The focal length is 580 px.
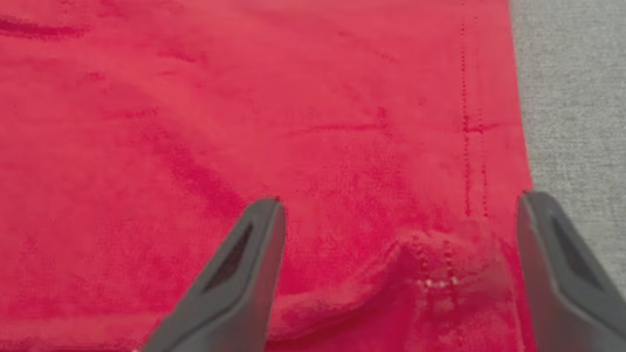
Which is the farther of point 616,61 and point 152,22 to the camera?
point 152,22

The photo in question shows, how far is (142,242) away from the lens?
164 mm

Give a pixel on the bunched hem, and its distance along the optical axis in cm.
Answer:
[452, 267], 12.8 cm

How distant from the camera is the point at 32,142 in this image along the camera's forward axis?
0.199 meters

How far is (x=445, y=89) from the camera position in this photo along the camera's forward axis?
0.184m

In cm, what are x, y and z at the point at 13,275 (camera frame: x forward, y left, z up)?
(16.6, 7.9, -2.6)

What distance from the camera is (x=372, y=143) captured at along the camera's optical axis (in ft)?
0.569

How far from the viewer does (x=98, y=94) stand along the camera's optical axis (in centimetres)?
20.9

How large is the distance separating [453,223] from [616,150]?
0.058m

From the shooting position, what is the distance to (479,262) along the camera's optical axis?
0.129 metres

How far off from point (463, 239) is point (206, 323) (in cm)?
7.4

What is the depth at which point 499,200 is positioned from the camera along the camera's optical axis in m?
0.149

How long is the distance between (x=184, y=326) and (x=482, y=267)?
72 millimetres

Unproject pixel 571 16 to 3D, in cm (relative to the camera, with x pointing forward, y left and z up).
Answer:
(20.4, -9.7, 6.0)

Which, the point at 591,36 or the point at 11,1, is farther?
the point at 11,1

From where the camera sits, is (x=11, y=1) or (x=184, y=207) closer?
(x=184, y=207)

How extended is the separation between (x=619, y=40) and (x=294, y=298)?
147 millimetres

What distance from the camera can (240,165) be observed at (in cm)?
17.5
